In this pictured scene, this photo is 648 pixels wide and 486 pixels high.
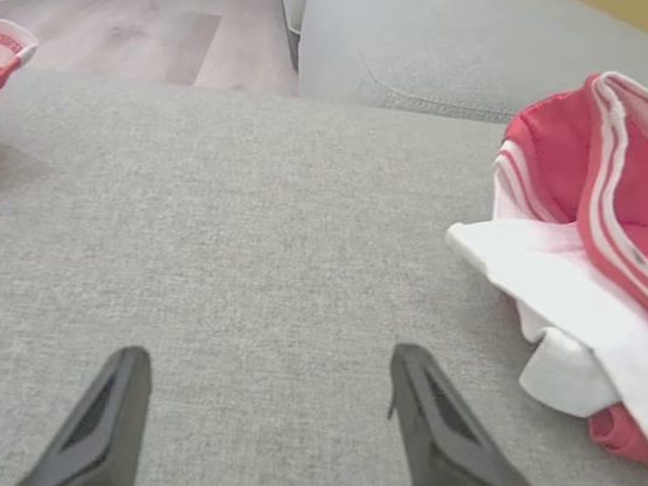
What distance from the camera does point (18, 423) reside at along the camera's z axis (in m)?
0.15

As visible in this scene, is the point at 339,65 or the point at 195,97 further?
the point at 339,65

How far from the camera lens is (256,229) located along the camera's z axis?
25.2 centimetres

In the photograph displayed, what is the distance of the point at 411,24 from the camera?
802mm

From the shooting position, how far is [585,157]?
9.26 inches

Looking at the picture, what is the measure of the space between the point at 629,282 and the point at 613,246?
0.01m

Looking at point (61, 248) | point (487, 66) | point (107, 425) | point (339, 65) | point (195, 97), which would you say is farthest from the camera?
point (339, 65)

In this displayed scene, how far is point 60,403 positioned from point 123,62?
1.64 m

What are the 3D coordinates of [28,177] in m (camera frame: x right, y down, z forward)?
(-0.130, -0.029, 0.263)

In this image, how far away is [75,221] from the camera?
0.24 m

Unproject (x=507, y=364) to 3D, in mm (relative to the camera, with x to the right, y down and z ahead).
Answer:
(62, 42, 208)

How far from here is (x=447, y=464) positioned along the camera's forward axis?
0.268 ft

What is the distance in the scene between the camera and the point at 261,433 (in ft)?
0.55

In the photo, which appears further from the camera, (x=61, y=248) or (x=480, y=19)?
(x=480, y=19)

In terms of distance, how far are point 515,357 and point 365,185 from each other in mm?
122

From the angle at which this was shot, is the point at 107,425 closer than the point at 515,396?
Yes

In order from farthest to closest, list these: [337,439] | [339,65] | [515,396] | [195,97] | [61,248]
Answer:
[339,65] > [195,97] > [61,248] > [515,396] > [337,439]

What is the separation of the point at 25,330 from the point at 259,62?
1.74 meters

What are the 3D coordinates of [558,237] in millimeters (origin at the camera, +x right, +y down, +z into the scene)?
(83, -1, 225)

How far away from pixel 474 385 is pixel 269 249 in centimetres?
9.3

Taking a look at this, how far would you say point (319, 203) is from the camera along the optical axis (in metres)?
0.28

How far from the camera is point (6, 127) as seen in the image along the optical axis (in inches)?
12.13

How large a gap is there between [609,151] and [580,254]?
36mm
